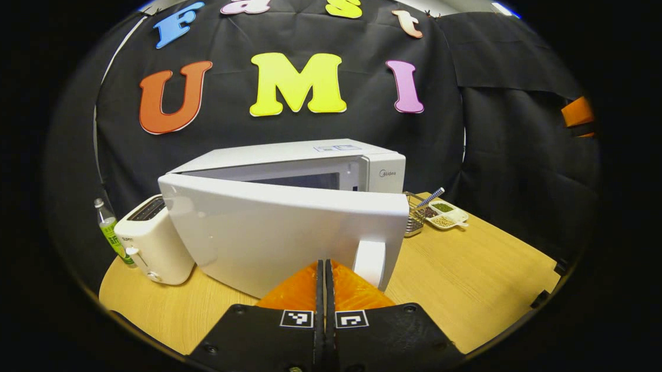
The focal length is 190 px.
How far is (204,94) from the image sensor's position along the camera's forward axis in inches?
17.37

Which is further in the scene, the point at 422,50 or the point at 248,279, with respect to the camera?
the point at 422,50

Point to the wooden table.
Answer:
[471,283]

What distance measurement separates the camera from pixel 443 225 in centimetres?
45.3

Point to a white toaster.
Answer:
(151, 242)

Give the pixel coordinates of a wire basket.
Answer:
(414,215)

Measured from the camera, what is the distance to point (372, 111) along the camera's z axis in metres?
0.66

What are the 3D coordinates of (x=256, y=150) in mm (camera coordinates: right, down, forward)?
(-155, -83, 362)

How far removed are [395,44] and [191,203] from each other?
3.247 feet

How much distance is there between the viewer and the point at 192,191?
15.6 centimetres

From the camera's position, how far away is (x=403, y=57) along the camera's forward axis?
24.55 inches

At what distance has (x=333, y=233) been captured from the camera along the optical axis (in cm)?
14.0

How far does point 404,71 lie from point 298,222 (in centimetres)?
86.1

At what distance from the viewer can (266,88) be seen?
52.1cm

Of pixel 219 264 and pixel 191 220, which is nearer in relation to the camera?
pixel 191 220

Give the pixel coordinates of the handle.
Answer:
(369, 262)

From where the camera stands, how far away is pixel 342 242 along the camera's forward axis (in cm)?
14.3

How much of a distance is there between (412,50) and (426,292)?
1042 mm

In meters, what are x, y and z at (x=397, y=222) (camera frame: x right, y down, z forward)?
(0.048, 0.030, 0.128)

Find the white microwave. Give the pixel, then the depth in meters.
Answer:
[307,165], 0.267 meters

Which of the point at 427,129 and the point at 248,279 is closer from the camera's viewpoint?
the point at 248,279

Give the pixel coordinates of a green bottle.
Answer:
(108, 230)

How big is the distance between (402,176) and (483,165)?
77.3 centimetres
